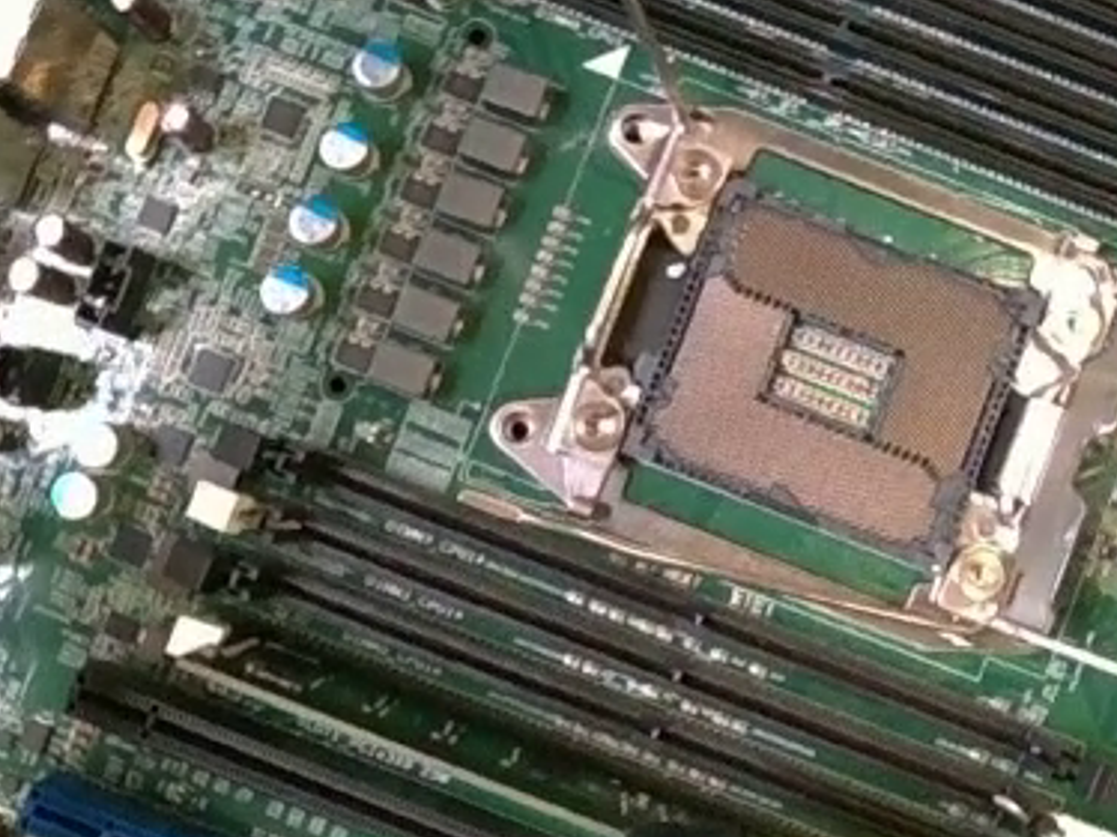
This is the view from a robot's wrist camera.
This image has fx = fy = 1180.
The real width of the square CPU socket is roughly 59 millimeters.
